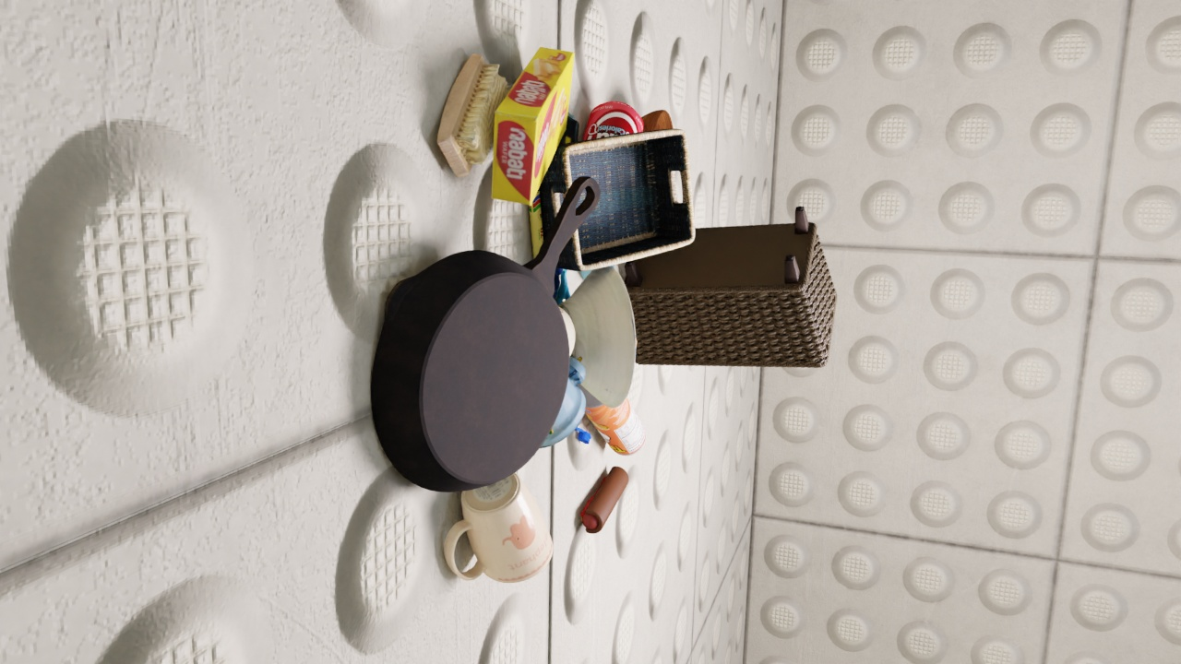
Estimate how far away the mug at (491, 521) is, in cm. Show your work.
Edge pixels: (442, 546), (553, 545)
Actual size parallel to the image plane: about 11.4 cm
Size in the image = sqrt((553 - 442)^2 + (546 - 545)^2) = 111 px
Focal length: about 850 px
Distance from the camera = focal length * actual size / size in the image = 850 * 11.4 / 111 = 87.3 cm
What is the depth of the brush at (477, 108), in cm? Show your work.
Edge pixels: (486, 61), (455, 175)
Actual size parallel to the image plane: about 11.1 cm
Size in the image = sqrt((486 - 455)^2 + (175 - 61)^2) = 118 px
Distance from the camera = focal length * actual size / size in the image = 850 * 11.1 / 118 = 80.0 cm
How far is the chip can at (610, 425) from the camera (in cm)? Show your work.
Edge pixels: (583, 387), (637, 451)
Actual size parallel to the image plane: about 12.3 cm
Size in the image = sqrt((637 - 583)^2 + (451 - 387)^2) = 84 px
Distance from the camera = focal length * actual size / size in the image = 850 * 12.3 / 84 = 124.5 cm
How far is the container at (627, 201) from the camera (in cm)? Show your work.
Edge pixels: (535, 206), (692, 206)
Actual size parallel to the image plane: about 18.8 cm
Size in the image = 692 - 535 = 157 px
Distance from the camera = focal length * actual size / size in the image = 850 * 18.8 / 157 = 101.8 cm
